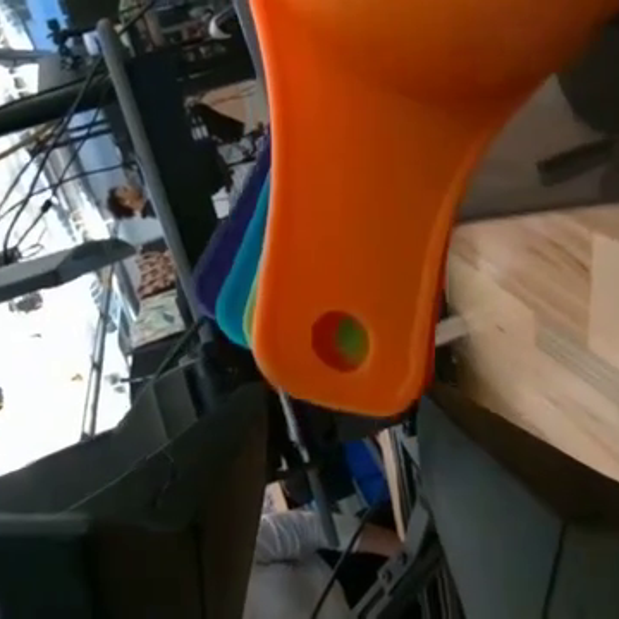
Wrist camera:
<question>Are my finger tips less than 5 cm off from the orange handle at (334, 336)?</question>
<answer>Yes</answer>
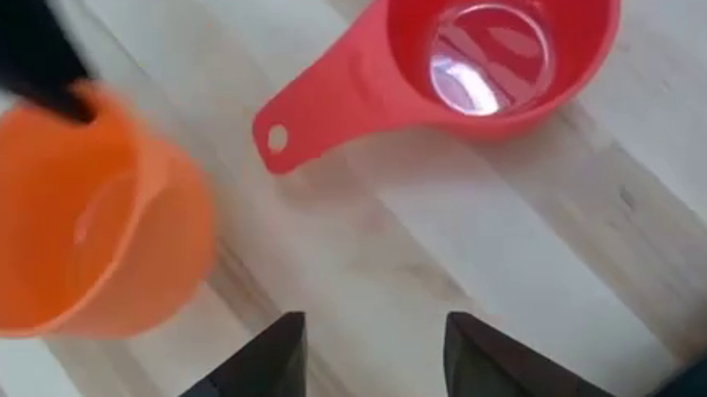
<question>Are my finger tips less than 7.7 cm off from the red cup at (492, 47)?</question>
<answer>No</answer>
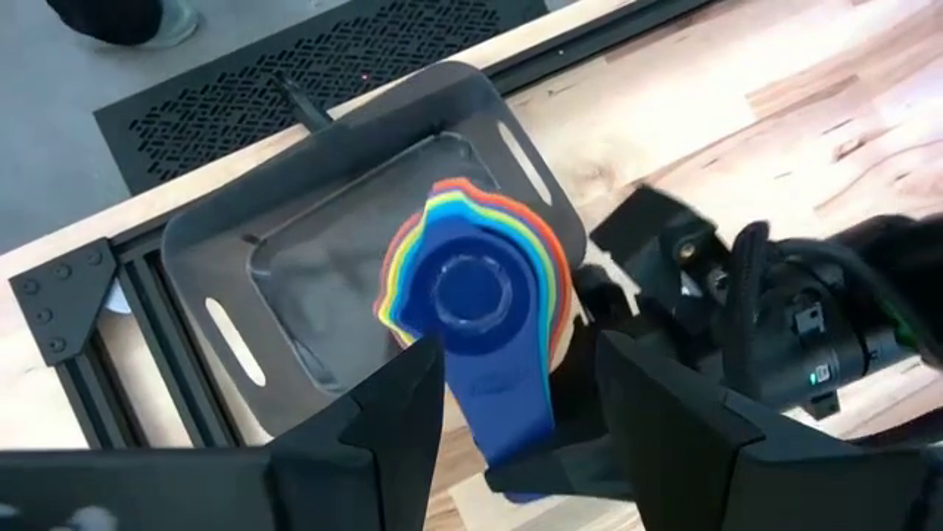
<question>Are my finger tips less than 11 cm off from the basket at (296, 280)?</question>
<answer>No</answer>
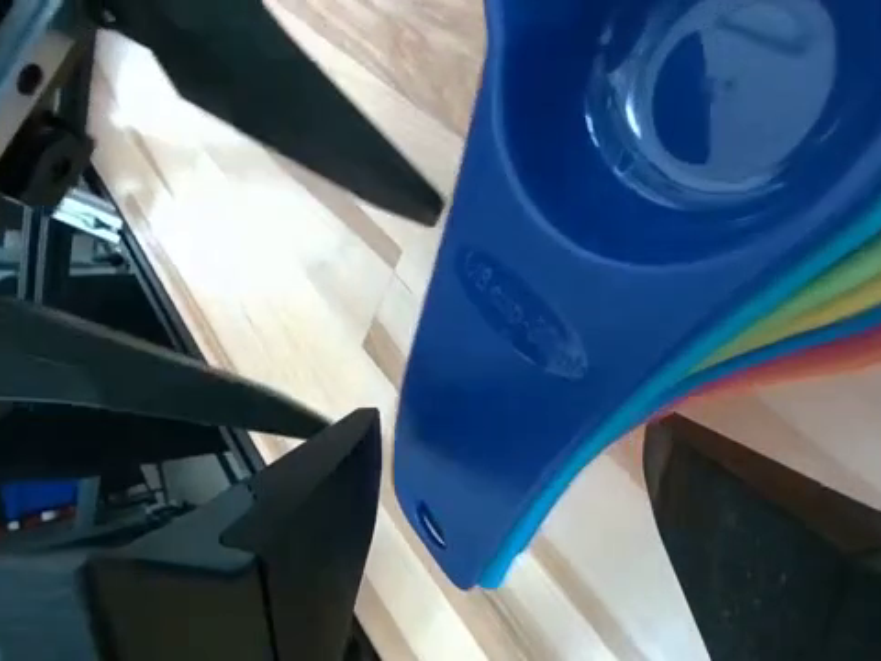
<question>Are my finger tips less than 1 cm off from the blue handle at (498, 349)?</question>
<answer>No</answer>
